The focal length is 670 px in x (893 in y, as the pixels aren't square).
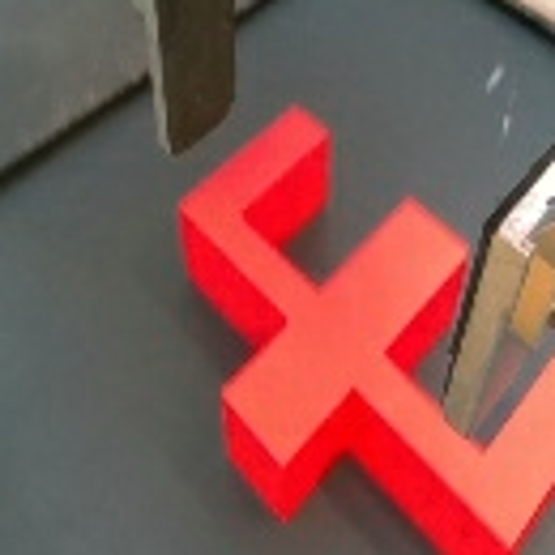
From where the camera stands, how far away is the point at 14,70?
315 millimetres

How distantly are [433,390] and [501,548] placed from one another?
0.067 m

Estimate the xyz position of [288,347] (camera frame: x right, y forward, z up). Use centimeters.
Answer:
(0.4, 23.1, -1.9)

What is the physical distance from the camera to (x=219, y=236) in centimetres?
25.9

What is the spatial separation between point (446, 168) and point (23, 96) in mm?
199

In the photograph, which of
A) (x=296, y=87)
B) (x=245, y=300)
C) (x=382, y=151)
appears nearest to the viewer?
(x=245, y=300)

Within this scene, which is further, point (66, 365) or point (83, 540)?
point (66, 365)

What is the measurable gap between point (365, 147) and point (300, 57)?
0.063 m

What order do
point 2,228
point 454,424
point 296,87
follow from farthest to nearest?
point 296,87
point 2,228
point 454,424

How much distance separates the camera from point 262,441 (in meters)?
0.213

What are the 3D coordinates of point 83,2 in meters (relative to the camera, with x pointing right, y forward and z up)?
(-0.093, 0.332, 0.099)

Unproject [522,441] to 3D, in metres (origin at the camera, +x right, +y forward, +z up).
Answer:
(0.079, 0.211, -0.040)

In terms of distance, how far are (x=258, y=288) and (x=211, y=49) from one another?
0.089 m

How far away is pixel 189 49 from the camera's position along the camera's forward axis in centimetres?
16.4

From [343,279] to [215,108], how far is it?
86 millimetres

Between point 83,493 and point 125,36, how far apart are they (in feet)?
0.599

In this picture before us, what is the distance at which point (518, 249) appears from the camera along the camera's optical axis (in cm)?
10.8

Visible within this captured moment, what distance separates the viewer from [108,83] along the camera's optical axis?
33.9 cm

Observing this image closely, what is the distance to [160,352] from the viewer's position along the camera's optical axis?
268mm

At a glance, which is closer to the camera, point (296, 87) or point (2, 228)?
point (2, 228)

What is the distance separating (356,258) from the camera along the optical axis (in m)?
0.253

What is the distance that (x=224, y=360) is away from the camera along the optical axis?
10.47 inches
